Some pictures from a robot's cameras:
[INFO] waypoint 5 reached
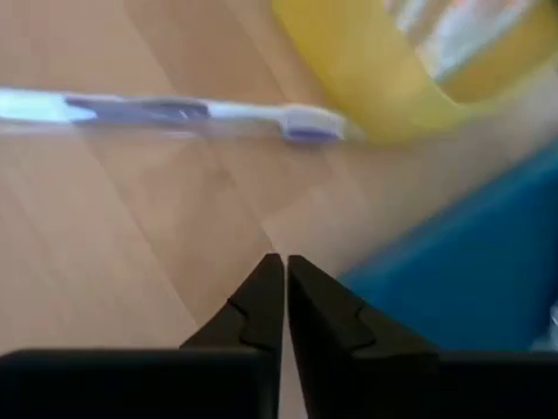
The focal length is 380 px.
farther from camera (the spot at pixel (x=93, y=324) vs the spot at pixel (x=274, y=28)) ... spot at pixel (x=274, y=28)
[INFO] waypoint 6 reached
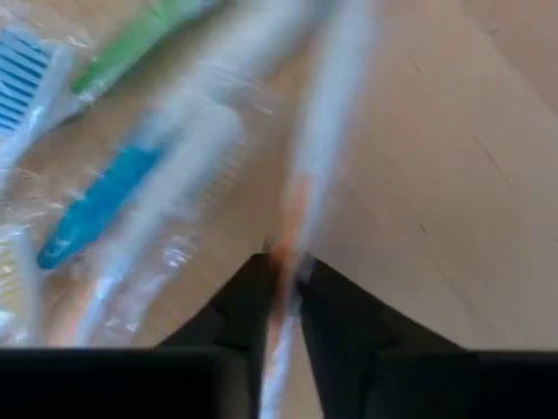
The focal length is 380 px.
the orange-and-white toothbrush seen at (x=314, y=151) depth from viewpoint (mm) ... 92
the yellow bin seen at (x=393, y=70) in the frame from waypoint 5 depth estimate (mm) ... 145
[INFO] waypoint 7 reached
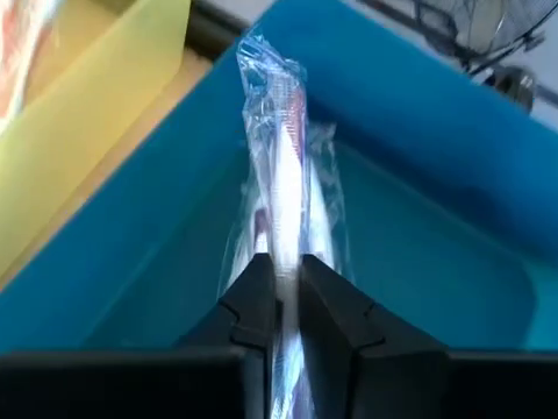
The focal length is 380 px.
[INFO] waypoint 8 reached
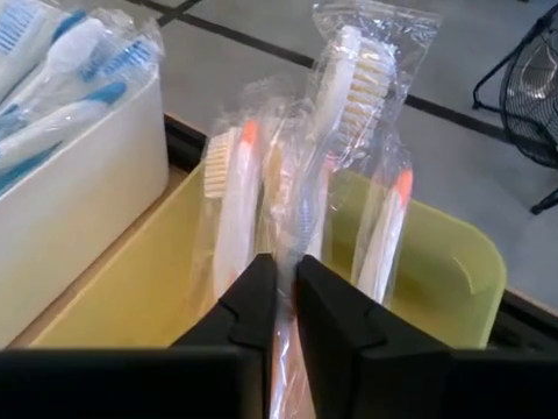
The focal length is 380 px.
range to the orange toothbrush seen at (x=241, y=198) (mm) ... 129
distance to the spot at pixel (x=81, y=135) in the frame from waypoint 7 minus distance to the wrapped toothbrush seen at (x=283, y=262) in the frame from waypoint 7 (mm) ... 39
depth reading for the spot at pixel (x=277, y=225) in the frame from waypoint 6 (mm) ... 96
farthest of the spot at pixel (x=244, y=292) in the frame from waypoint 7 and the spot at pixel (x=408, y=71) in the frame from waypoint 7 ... spot at pixel (x=408, y=71) in the frame from waypoint 7
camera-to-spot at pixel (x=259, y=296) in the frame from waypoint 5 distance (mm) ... 77
